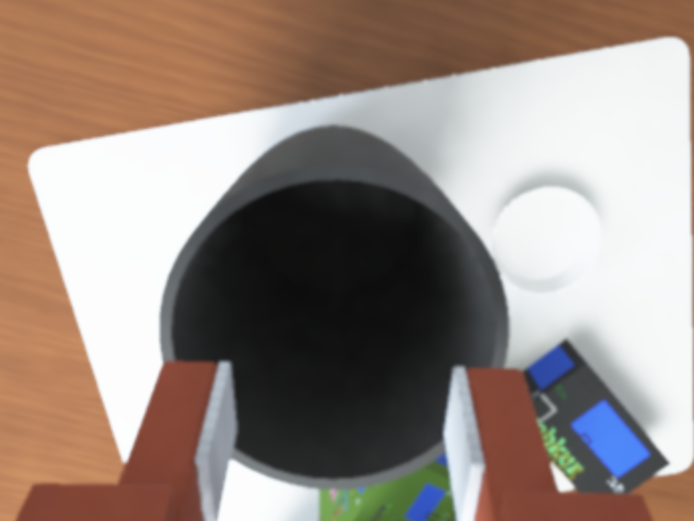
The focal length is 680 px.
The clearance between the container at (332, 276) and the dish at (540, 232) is 3.2 cm.
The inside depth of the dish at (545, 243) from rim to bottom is 1.0 cm.
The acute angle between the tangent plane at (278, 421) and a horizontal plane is 90°.
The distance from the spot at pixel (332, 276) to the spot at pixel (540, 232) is 10.2 cm.
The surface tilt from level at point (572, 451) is 0°.
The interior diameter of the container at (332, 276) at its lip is 8.5 cm.
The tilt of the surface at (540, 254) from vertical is 90°.
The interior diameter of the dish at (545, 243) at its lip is 5.0 cm.
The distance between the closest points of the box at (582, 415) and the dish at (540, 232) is 3.1 cm.
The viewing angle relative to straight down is 17°.
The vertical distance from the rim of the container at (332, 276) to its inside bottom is 14.4 cm.
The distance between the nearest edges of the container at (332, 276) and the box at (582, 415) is 8.5 cm.
